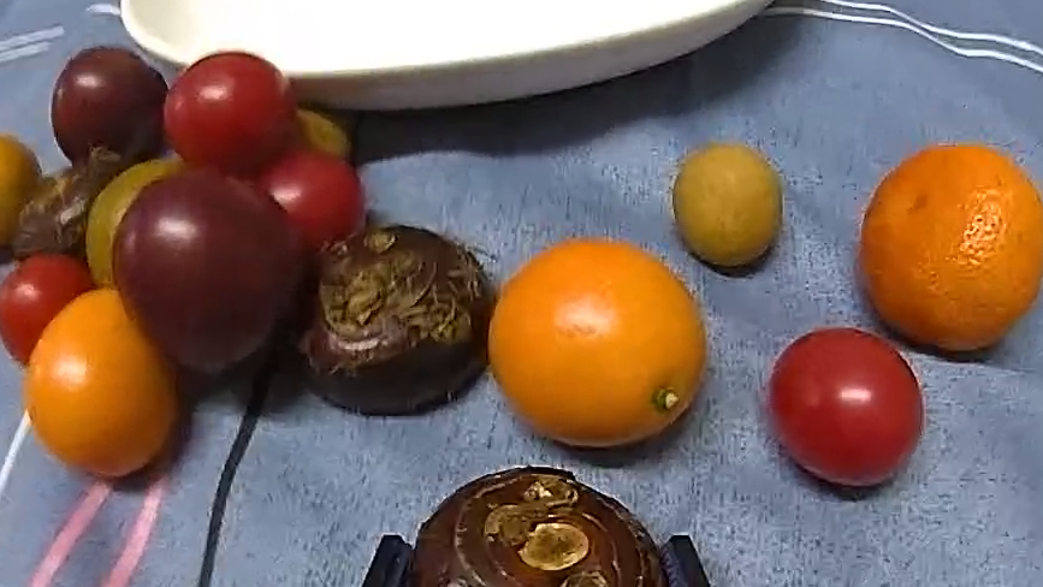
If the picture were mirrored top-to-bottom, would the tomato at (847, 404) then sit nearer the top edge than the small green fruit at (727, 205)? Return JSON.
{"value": "yes"}

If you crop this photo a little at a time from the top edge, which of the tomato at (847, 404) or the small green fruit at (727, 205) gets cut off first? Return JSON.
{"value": "the small green fruit"}

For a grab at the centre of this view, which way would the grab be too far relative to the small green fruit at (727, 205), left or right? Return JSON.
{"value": "left"}

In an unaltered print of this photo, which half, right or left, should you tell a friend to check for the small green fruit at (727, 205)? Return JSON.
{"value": "right"}

